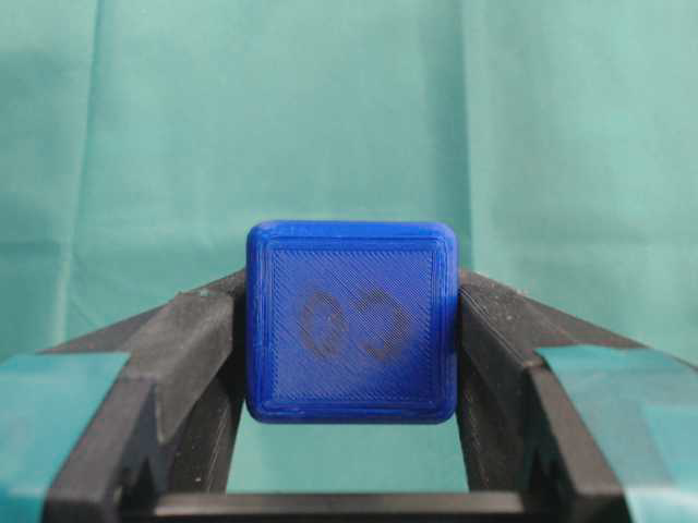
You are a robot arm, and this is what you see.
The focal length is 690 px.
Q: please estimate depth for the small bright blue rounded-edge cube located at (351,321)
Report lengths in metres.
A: Around 0.139 metres.
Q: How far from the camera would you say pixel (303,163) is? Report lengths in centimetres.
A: Around 44.3 centimetres.
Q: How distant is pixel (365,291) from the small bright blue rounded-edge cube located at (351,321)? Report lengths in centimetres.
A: Roughly 0.7 centimetres.
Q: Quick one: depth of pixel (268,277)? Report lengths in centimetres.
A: Around 13.9 centimetres.
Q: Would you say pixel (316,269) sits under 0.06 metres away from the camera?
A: No.
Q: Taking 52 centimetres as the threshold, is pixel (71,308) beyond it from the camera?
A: No.
